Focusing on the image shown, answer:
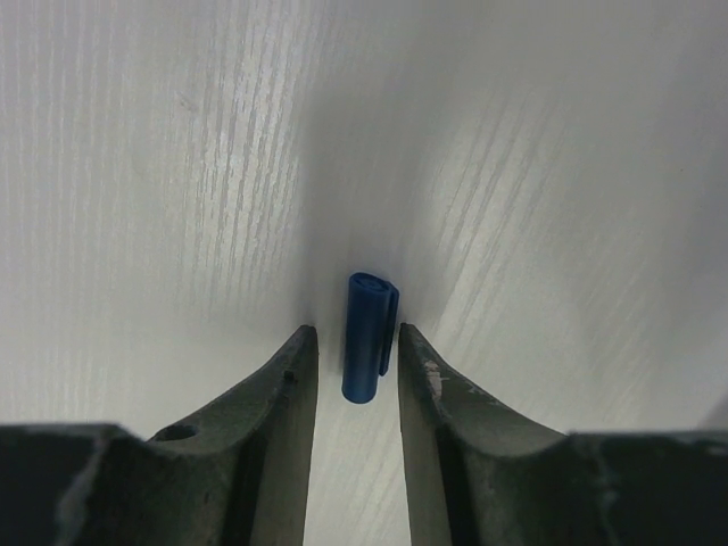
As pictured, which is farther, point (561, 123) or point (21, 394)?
point (21, 394)

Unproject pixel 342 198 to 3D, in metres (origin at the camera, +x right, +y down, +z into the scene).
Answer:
(-0.006, -0.020, 0.130)

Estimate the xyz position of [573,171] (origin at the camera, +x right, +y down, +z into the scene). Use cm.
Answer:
(5.4, -2.6, 12.6)

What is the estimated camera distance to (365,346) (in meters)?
0.144

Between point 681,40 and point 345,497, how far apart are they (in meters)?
0.176

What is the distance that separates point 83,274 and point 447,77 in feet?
0.372

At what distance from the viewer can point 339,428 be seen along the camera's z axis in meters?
0.169

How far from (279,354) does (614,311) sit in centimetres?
9.9

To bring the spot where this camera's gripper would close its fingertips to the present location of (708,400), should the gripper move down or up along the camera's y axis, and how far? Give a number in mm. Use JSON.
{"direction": "down", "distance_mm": 23}

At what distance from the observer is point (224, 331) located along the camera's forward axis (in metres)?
0.150

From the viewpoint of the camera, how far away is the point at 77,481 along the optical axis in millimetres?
33

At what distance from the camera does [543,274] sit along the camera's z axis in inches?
5.49

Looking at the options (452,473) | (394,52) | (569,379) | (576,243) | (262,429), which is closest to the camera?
(452,473)

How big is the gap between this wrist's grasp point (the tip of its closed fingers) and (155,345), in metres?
0.063

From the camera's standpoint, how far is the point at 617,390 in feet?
0.523

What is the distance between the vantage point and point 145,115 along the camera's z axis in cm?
12.0

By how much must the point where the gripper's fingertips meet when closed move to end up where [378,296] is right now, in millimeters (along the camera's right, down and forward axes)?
(6, -13, -14)

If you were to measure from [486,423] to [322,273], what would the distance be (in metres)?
0.074

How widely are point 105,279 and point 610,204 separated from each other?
0.142 metres

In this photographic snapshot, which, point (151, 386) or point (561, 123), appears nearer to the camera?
point (561, 123)

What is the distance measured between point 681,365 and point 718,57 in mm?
91

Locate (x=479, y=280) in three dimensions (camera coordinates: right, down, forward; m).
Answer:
(0.033, 0.002, 0.141)

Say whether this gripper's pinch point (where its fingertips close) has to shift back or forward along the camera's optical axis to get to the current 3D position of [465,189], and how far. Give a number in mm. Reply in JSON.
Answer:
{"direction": "back", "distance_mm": 21}

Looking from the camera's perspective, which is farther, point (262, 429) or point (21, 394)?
point (21, 394)

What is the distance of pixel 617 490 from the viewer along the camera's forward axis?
32mm

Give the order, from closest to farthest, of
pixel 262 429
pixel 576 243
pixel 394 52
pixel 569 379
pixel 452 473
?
pixel 452 473 < pixel 262 429 < pixel 394 52 < pixel 576 243 < pixel 569 379

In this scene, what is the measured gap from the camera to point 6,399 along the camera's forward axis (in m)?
0.164
